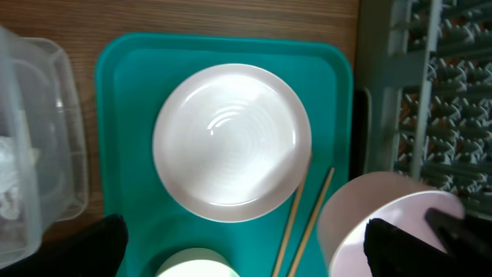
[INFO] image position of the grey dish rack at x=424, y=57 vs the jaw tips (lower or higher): Higher.
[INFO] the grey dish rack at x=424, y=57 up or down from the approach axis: Up.
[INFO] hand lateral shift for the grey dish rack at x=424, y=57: 17.8 centimetres to the right.
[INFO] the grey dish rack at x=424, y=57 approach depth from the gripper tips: 18.7 centimetres.
